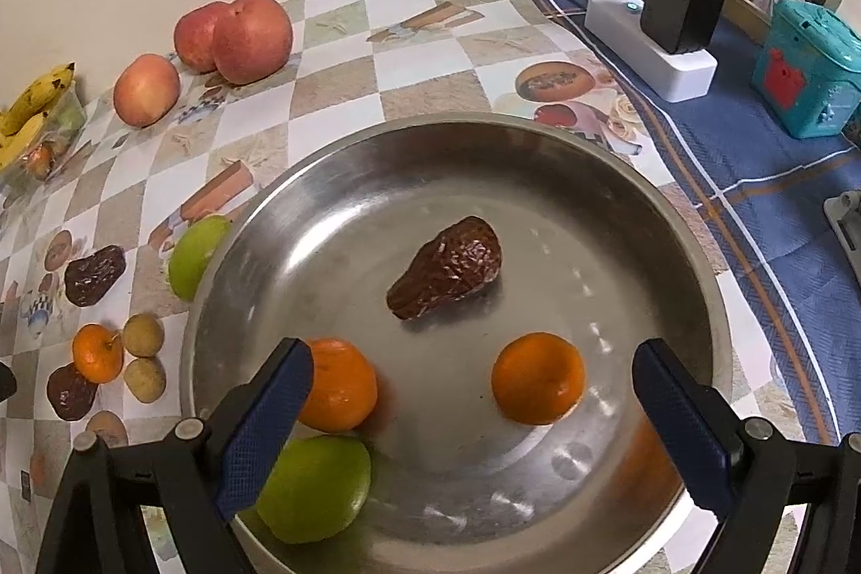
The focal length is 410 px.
Operator: I want a half-size crop that includes the part of the steel bowl at [686, 236]. Which half do I discard, left or right?
Robot: Left
Operator: If the dark fruit at [448, 267] and the green apple were packed into a tray keeping their left-to-right order from the photo, which end would the green apple go in, left or right?
Robot: Left
Operator: To put a marker next to the dark fruit at [448, 267] on the side farthest from the green apple, should it go on the right or left of the dark fruit at [448, 267] in the photo?
Robot: Right
Operator: In a left-to-right scan of the image, is the steel bowl at [686, 236] met after or before the midpoint?
Robot: After
Operator: If the arm drove the camera straight at either of the black charger or the green apple at the same speed, which would leave more time to stop before impact?
Robot: The black charger
